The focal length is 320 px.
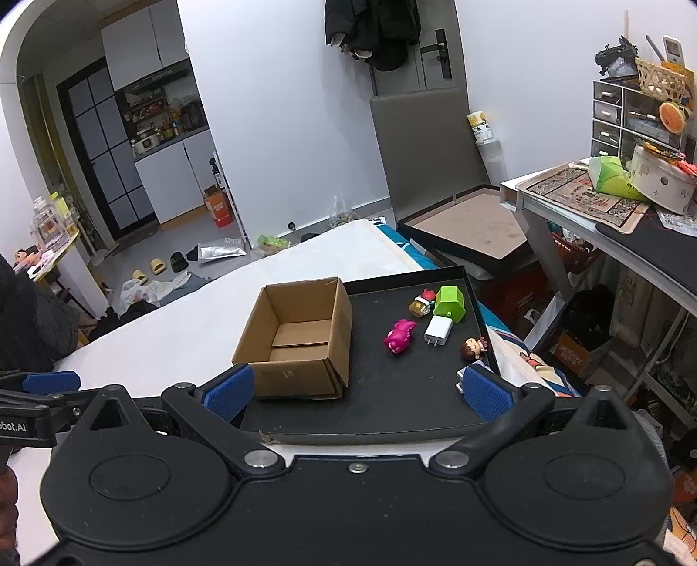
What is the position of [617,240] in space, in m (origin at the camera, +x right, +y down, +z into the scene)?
(0.319, -0.058, 0.302)

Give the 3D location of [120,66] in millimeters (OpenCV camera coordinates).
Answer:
(-1971, -1853, 1681)

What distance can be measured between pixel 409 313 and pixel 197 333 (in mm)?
480

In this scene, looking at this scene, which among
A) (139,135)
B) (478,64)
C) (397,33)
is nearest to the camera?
(478,64)

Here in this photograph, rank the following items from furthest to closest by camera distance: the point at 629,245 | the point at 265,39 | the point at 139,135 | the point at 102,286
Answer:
1. the point at 139,135
2. the point at 102,286
3. the point at 265,39
4. the point at 629,245

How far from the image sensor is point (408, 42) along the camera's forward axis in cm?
107.1

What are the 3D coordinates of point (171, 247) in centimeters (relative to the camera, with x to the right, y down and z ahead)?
(-143.3, -31.9, 222.0)

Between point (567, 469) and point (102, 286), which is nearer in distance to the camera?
point (567, 469)

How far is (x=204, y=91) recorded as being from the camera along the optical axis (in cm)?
123.8

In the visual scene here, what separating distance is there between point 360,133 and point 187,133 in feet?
5.396

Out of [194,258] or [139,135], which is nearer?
[194,258]

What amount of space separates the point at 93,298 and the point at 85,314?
13.2 cm

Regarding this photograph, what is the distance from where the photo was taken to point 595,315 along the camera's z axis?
2.353 ft

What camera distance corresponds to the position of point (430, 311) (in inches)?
23.37

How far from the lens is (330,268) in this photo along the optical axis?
2.576ft

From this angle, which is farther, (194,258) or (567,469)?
(194,258)

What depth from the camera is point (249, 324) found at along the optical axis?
521 millimetres

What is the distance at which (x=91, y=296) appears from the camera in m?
1.514

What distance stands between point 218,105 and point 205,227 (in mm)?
1267

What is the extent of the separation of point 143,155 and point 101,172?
79.4cm

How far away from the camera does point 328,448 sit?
1.364 ft

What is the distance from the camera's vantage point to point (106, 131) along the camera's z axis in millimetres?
2187

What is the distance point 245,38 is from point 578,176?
1538mm
